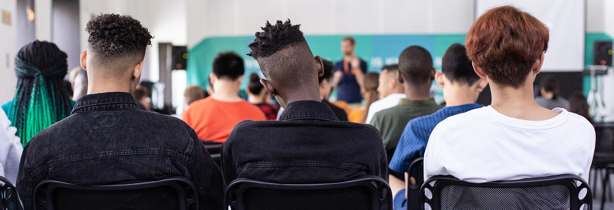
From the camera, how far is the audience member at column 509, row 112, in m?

around 1.691 m

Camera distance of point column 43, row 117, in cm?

around 249.7 cm

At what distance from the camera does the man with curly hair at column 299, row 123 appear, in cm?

around 172.1 cm

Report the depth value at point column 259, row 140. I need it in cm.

around 171.2 cm

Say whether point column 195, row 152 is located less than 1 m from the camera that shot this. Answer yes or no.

no

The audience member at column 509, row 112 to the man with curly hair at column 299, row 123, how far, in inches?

around 22.6 in

